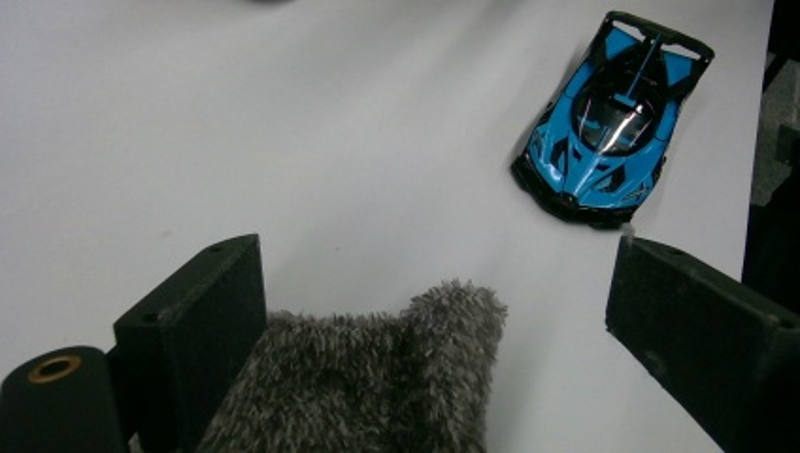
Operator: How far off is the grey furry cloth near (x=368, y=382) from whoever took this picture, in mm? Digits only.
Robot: 130
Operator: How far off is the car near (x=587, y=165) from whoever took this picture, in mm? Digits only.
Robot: 208
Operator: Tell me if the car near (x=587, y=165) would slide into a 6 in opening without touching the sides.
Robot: yes
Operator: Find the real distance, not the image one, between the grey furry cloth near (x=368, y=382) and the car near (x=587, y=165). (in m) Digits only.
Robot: 0.154
